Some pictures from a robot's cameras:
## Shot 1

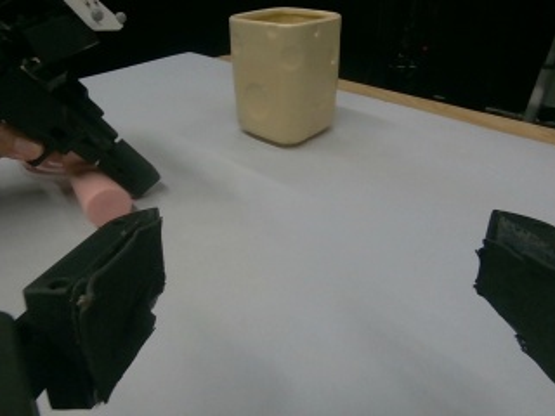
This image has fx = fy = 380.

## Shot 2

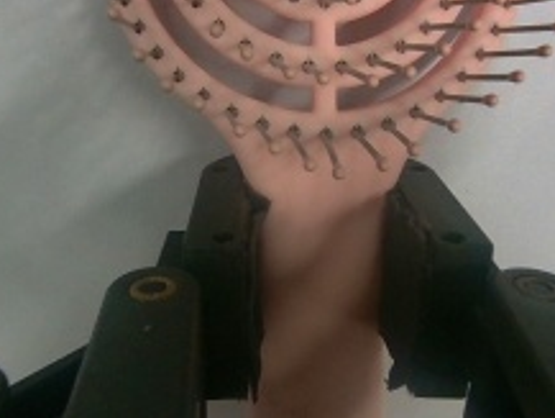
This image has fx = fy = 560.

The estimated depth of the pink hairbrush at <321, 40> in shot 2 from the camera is 0.074 meters.
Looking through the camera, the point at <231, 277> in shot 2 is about 0.074 meters away.
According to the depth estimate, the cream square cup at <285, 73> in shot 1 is 0.317 meters from the camera.
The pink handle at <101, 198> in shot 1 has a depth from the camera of 0.255 meters.
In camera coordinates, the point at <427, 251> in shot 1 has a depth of 0.239 meters.
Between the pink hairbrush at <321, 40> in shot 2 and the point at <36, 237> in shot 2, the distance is 0.069 meters.
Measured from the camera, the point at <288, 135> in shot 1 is 0.350 meters away.
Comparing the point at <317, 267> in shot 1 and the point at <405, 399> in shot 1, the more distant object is the point at <317, 267> in shot 1.
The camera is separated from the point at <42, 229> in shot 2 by 0.107 meters.
